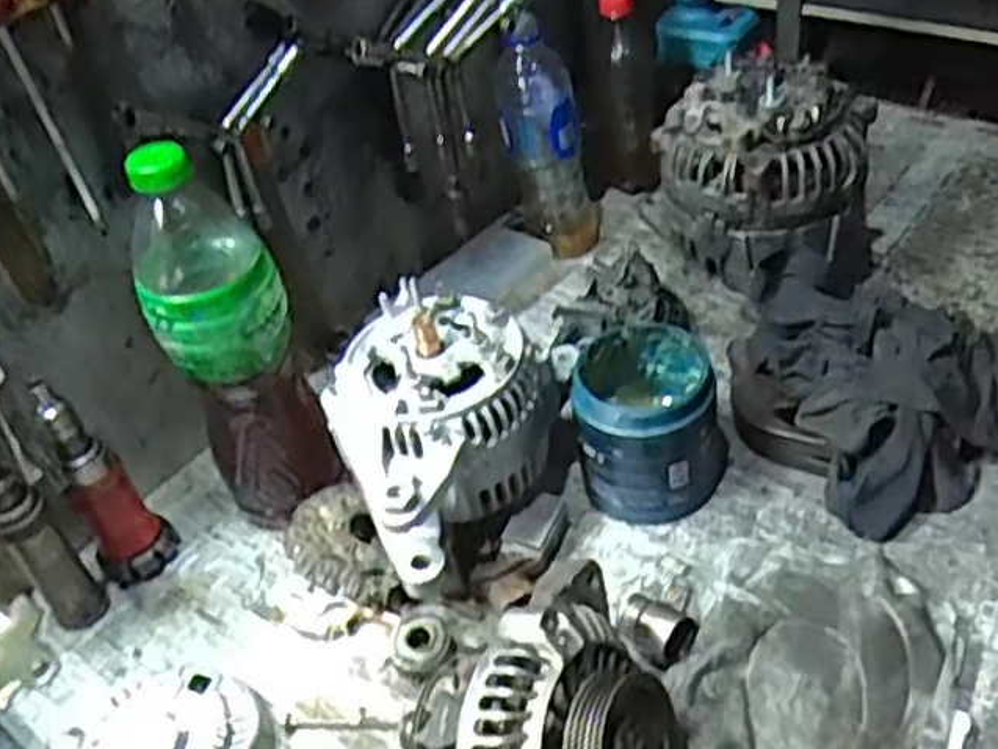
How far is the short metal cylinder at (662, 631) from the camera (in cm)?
58.2
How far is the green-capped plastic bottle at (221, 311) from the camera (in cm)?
61.3
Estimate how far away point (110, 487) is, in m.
0.614
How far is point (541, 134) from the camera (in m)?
0.814
